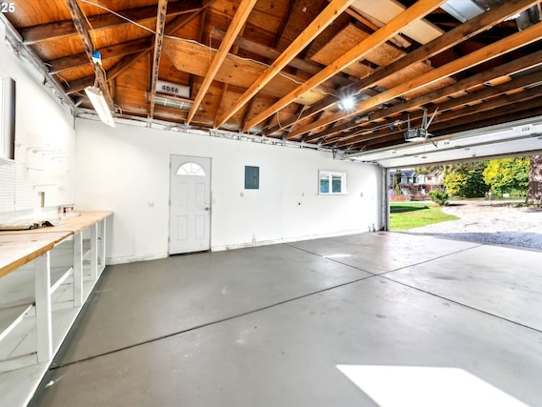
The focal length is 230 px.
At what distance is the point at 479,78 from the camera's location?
275 centimetres

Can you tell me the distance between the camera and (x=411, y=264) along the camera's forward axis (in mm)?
4252

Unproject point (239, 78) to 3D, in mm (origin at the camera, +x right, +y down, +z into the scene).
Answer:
(-453, -1818, 3286)

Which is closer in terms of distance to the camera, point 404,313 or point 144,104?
point 404,313

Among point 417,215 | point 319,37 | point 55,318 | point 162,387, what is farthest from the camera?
point 417,215

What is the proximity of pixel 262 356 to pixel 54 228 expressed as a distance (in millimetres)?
2183

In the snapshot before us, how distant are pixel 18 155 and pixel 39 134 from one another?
0.59 metres

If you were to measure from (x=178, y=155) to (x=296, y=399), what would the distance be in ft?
14.8

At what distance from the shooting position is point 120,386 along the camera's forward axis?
5.02 feet

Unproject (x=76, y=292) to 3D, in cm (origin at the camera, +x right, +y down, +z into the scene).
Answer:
(-198, 90, 235)

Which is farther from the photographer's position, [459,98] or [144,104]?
[144,104]

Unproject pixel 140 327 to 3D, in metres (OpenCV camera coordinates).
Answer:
(-1.26, 1.20, 2.22)

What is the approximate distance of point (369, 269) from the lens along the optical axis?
3952 mm

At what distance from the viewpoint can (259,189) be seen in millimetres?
5739

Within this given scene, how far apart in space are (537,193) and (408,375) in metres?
12.6

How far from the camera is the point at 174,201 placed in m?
4.73

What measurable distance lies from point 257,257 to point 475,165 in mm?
15816

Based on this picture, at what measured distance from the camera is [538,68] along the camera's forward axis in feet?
9.02

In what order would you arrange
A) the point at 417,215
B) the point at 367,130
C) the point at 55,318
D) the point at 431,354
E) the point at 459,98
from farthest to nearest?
the point at 417,215 → the point at 367,130 → the point at 459,98 → the point at 55,318 → the point at 431,354

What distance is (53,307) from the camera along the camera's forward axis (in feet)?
7.63

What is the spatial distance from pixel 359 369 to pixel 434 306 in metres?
1.57

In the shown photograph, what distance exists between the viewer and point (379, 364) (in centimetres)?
171

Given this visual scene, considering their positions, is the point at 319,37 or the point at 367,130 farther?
the point at 367,130
